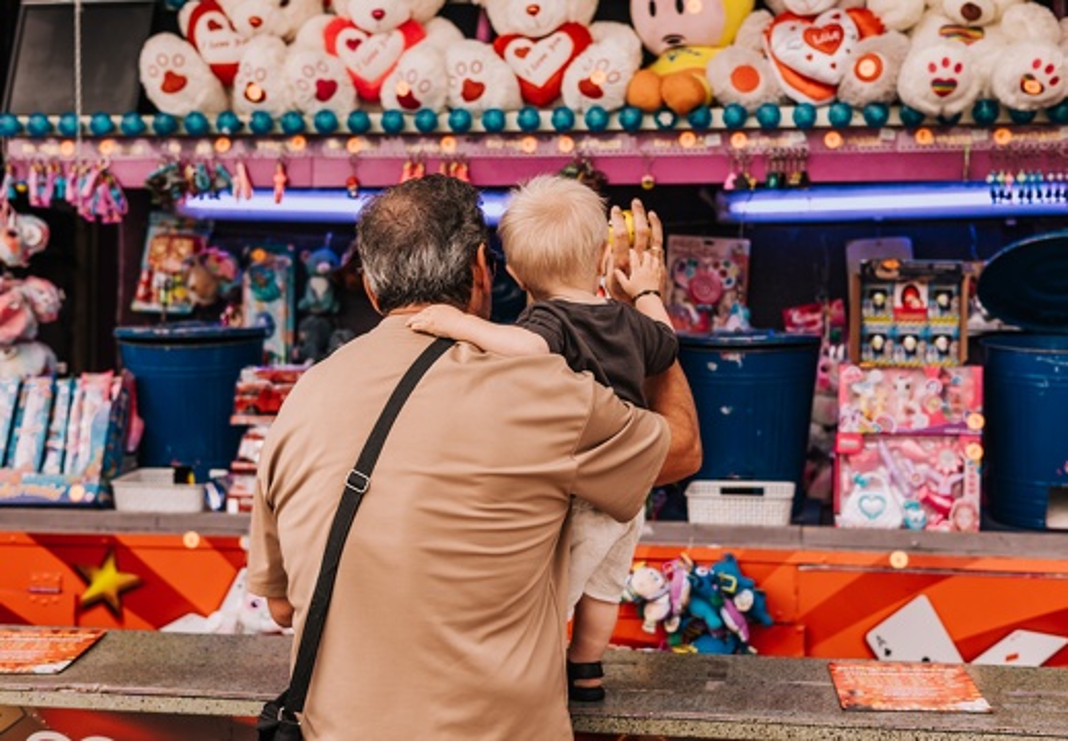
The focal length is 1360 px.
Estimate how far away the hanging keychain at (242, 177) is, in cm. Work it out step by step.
Endpoints: (240, 160), (243, 199)
Actual size: about 15.6 cm
Size in the image = sqrt((243 - 240)^2 + (199 - 160)^2) = 39 px
Distance = focal length * actual size / size in the image = 1360 * 15.6 / 39 = 544.0 cm
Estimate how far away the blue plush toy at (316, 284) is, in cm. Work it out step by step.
Endpoints: (323, 245), (319, 314)
Actual size: about 32.7 cm
Size in the image = sqrt((323 - 319)^2 + (314 - 245)^2) = 69 px
Distance = focal length * actual size / size in the image = 1360 * 32.7 / 69 = 644.5 cm
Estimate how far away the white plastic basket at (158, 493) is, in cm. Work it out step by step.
Endpoints: (112, 491), (204, 492)
Actual size: about 36.4 cm
Size in the image = sqrt((204 - 112)^2 + (492 - 491)^2) = 92 px
Distance = focal length * actual size / size in the image = 1360 * 36.4 / 92 = 538.1 cm
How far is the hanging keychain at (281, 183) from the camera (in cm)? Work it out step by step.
Endpoints: (280, 158), (280, 203)
Actual size: about 17.7 cm
Size in the image = 203 - 158 = 45 px
Distance = focal length * actual size / size in the image = 1360 * 17.7 / 45 = 534.9 cm
